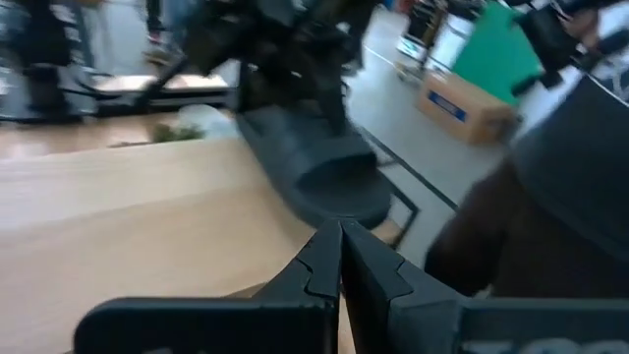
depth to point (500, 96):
256.9 cm
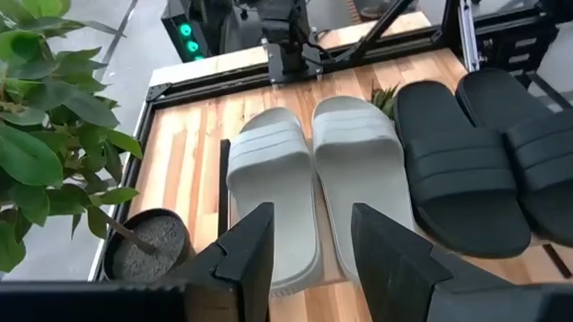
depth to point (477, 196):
30.1 cm
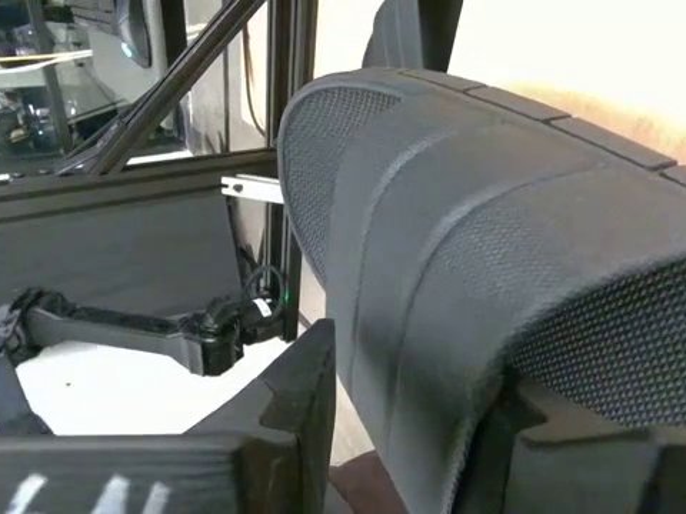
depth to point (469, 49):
15.9 cm
